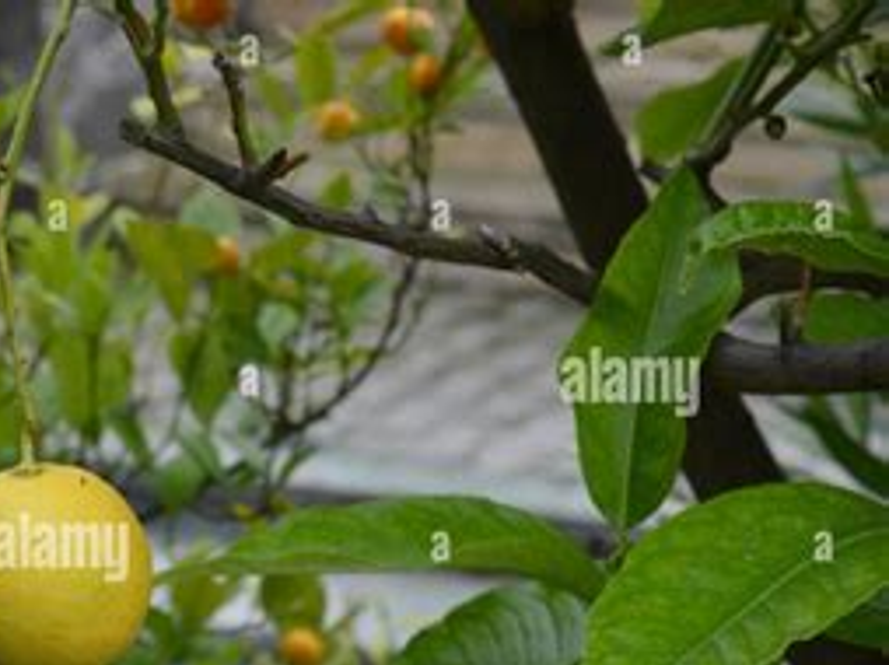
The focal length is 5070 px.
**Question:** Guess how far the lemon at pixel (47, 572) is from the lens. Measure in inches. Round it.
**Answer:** about 56 inches

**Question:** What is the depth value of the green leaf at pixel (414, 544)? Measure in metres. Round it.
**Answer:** about 1.65 metres

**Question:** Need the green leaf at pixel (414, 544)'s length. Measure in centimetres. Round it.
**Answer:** about 13 centimetres

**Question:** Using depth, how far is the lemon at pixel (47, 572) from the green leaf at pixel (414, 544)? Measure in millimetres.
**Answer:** about 255 millimetres

